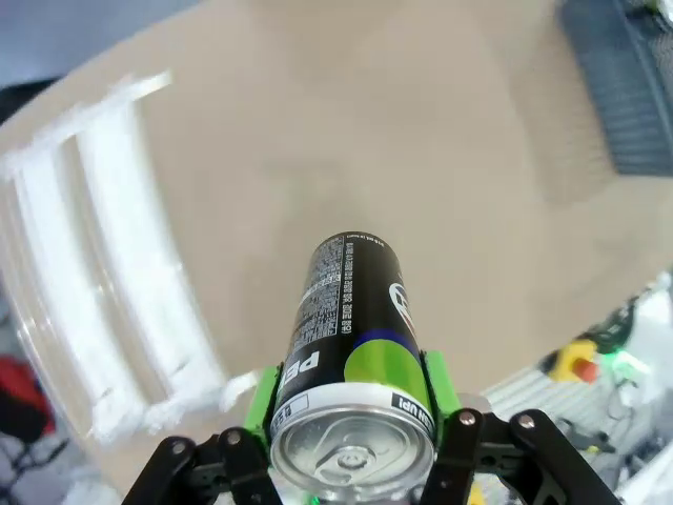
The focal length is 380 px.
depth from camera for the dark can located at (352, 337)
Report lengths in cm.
12.5 cm

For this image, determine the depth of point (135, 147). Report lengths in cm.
36.7 cm

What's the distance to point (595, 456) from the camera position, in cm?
69.8 cm

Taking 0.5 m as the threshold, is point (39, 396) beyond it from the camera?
Yes

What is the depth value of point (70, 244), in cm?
37.3 cm

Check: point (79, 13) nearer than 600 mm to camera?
No

